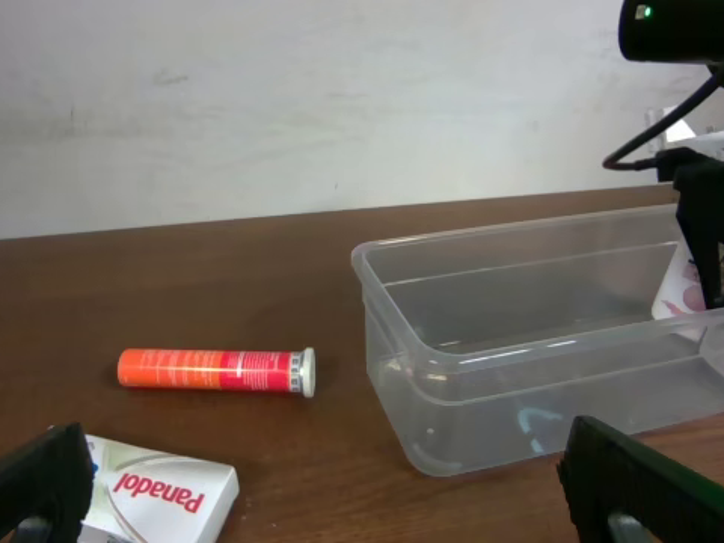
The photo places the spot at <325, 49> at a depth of fifty-six centimetres.
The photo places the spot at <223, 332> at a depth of forty-one centimetres.
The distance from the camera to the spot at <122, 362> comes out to thirty-four centimetres.
